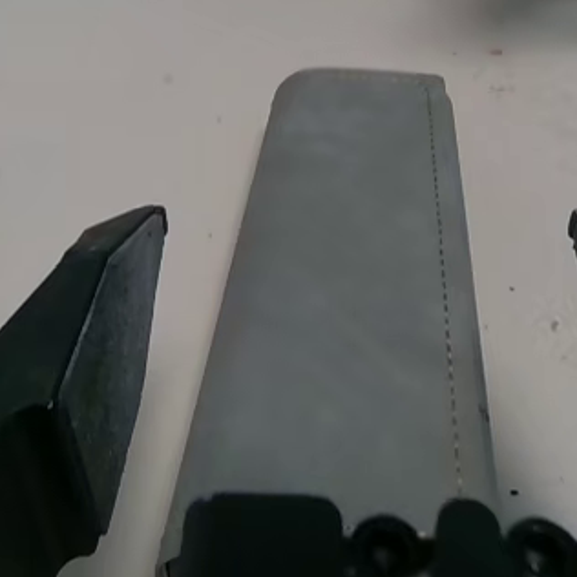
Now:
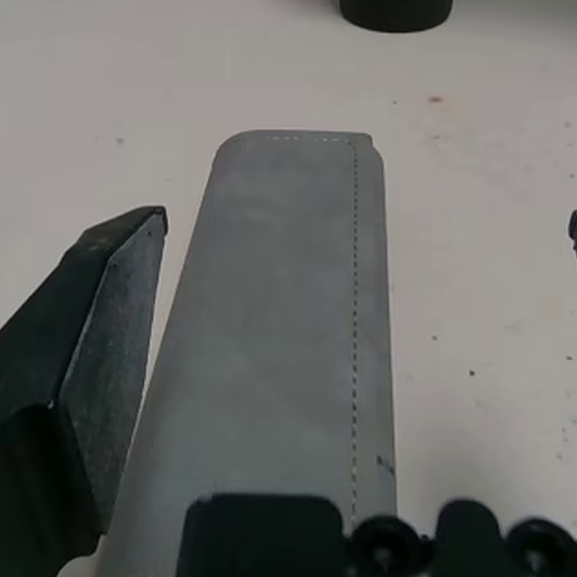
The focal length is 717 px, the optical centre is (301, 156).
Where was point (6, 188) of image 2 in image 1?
[50, 123]
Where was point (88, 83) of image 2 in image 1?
[132, 23]
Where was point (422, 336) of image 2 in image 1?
[499, 287]
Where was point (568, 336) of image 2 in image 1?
out of view
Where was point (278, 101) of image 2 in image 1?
[332, 48]
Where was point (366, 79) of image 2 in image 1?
[423, 30]
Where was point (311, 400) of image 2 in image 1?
[399, 340]
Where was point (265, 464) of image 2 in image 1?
[353, 404]
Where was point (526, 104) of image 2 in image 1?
out of view
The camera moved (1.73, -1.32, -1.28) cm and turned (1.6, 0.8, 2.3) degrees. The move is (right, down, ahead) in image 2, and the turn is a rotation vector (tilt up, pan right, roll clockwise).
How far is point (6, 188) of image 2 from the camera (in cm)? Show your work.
In image 1: (50, 123)
Lens distortion: small
Corrected for the turn = (50, 123) rotated by (-1.6, -0.8, -2.3) degrees = (38, 153)
Parallax in y = 153 − 188 = -35 px
Pixels from centre = 153 − 156 = -3 px
Depth = (focal length × move down − pixels from centre × move ahead) ÷ parallax = (717 × (-1.32) − (-3) × (-1.28)) ÷ (-35) = (-946.44 − 3.84) ÷ (-35) = -950.28 ÷ (-35) = 27.2 cm
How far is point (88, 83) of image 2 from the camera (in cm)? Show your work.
In image 1: (132, 23)
Lens distortion: small
Corrected for the turn = (132, 23) rotated by (-1.6, -0.8, -2.3) degrees = (117, 50)
Parallax in y = 50 − 83 = -33 px
Pixels from centre = 50 − 156 = -106 px
Depth = (focal length × move down − pixels from centre × move ahead) ÷ parallax = (717 × (-1.32) − (-106) × (-1.28)) ÷ (-33) = (-946.44 − 135.68) ÷ (-33) = -1082.12 ÷ (-33) = 32.8 cm
